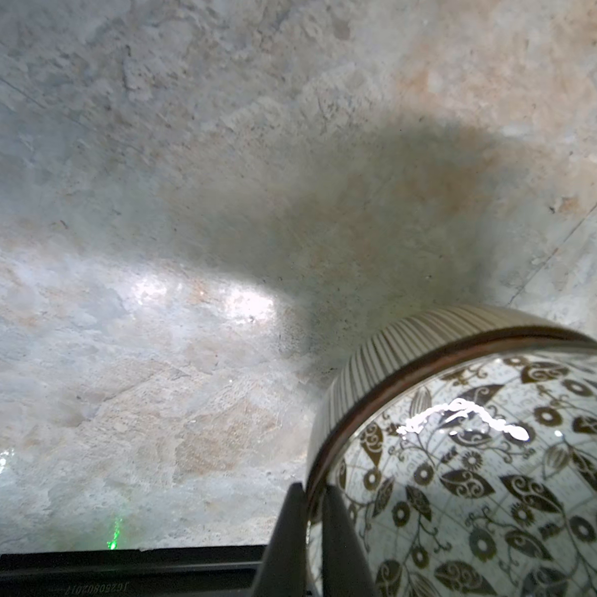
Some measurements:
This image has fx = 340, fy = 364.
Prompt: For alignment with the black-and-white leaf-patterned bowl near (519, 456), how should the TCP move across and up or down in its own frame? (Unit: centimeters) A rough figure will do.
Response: right: 9; down: 3

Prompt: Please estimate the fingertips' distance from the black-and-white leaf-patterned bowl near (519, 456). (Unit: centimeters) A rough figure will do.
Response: 10

